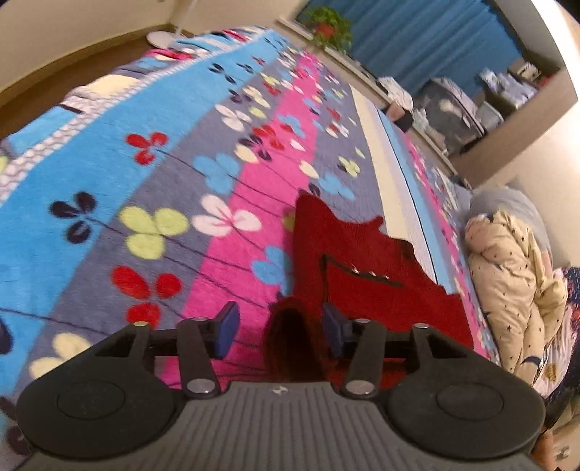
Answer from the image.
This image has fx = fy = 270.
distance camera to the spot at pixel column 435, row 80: 1919 mm.
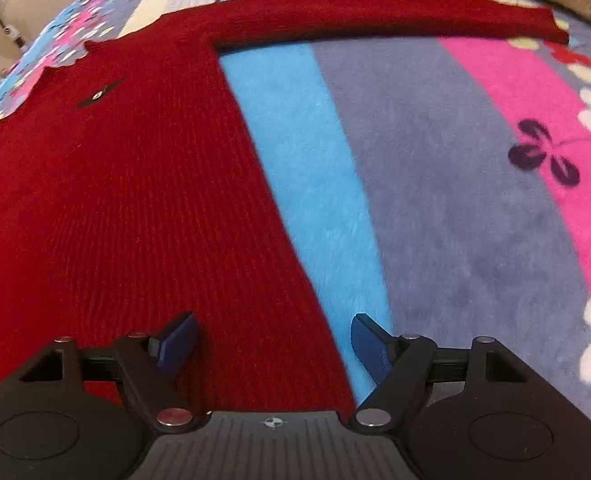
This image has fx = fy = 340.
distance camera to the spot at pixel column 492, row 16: 264 mm.
